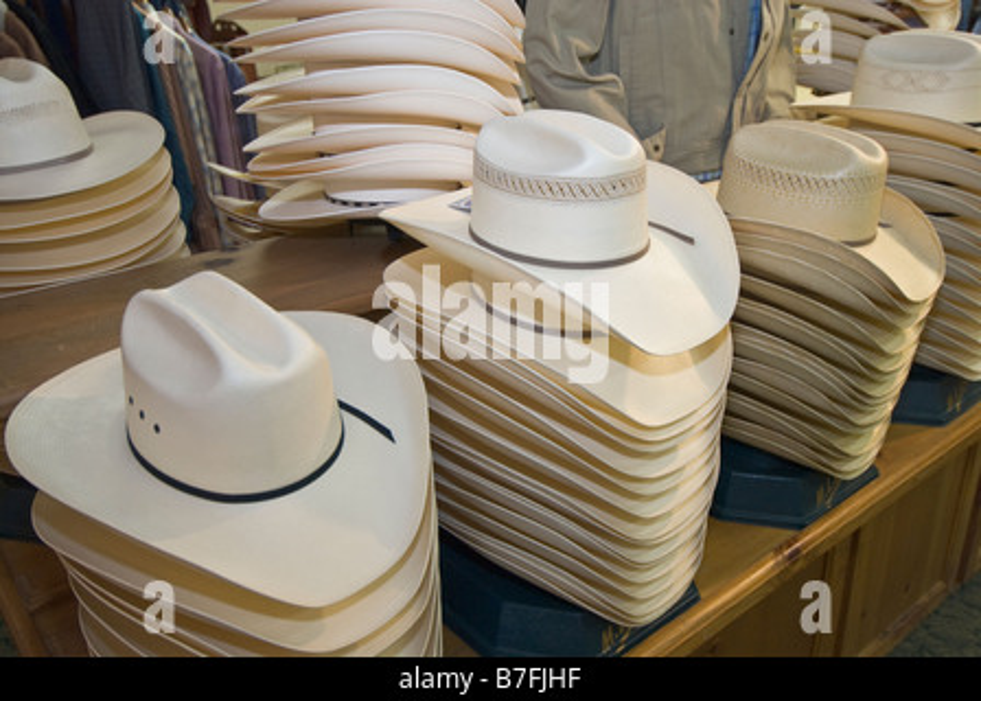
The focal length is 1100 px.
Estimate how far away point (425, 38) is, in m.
1.174
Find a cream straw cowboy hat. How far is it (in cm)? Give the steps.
Pixel: (231, 603)
Edge pixels: (38, 533), (410, 621)
Size in pixels = sqrt((410 - 38)^2 + (621 - 533)^2) = 382 px
Actual size ≈ 30.8 cm
Distance = focal length * actual size / size in pixels = 1100 * 30.8 / 382 = 88.7 cm
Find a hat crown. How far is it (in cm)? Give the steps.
Pixel: (224, 391)
Edge pixels: (132, 299), (312, 474)
Size in pixels = sqrt((312 - 132)^2 + (474 - 299)^2) = 251 px
Actual size ≈ 19.9 cm
Distance = focal length * actual size / size in pixels = 1100 * 19.9 / 251 = 87.2 cm
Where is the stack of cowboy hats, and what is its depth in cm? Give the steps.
Pixel: (572, 360)
Edge pixels: (541, 110), (607, 618)
Size in pixels = sqrt((607 - 541)^2 + (618 - 110)^2) = 512 px
Actual size ≈ 47.9 cm
Distance = focal length * actual size / size in pixels = 1100 * 47.9 / 512 = 102.9 cm
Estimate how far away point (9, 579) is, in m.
1.101
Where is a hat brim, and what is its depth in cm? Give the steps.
Pixel: (274, 531)
Edge pixels: (12, 456), (423, 491)
Size in pixels = sqrt((423 - 12)^2 + (491 - 456)^2) = 412 px
Actual size ≈ 33.5 cm
Distance = focal length * actual size / size in pixels = 1100 * 33.5 / 412 = 89.4 cm
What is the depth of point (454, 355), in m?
1.024
